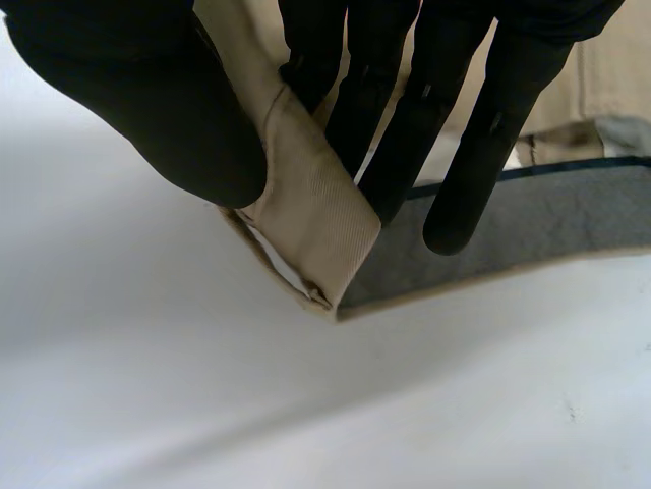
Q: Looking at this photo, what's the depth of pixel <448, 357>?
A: The estimated depth of pixel <448, 357> from the camera is 19.1 centimeters.
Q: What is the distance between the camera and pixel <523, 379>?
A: Pixel <523, 379> sits 19.3 centimeters from the camera.
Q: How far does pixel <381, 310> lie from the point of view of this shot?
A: The estimated depth of pixel <381, 310> from the camera is 18.8 centimeters.
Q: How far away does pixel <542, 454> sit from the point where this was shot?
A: From the viewpoint of this photo, pixel <542, 454> is 19.5 centimeters away.
